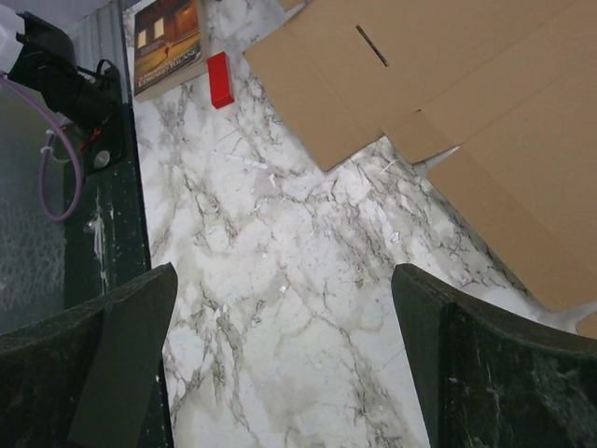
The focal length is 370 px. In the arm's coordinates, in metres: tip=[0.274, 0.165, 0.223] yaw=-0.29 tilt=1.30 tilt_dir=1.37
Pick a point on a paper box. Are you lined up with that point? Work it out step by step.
Paper box: at (448, 84)
Going straight down, the gripper lands at: (363, 333)
Gap right in the picture ≈ 0.114 m
Gap up in the picture ≈ 0.254 m
Picture right, in the arm's axes = (cos(yaw), sin(yaw)) = (cos(-0.29), sin(-0.29)) = (0.958, -0.286)
Picture up, in the arm's axes = (-sin(yaw), cos(yaw)) = (0.286, 0.958)
Move = gap right * picture right + gap up * picture up = 0.114 * (0.958, -0.286) + 0.254 * (0.286, 0.958) = (0.182, 0.211) m
Target = tip + move = (0.274, 0.165) + (0.182, 0.211) = (0.456, 0.376) m
Distance to move = sqrt(0.182^2 + 0.211^2) = 0.279 m
Lined up (within 0.02 m)? 0.279 >= 0.02, so no
